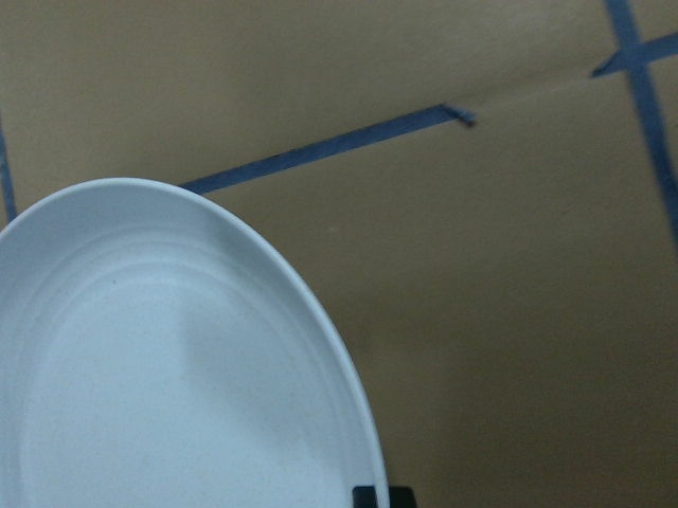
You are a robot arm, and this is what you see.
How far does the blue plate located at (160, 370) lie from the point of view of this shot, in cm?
Approximately 19.3cm.
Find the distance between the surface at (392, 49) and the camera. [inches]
Approximately 10.4in.
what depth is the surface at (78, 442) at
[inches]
Approximately 8.2in.
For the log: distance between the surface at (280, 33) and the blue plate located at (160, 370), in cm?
Approximately 19.9cm.
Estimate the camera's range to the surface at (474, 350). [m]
Approximately 0.250m.
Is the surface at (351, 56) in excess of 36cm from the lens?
No.
